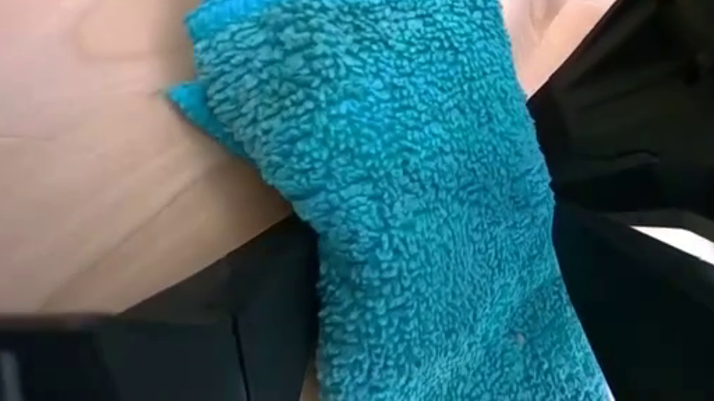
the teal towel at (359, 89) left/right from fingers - Left: 1.7 cm.
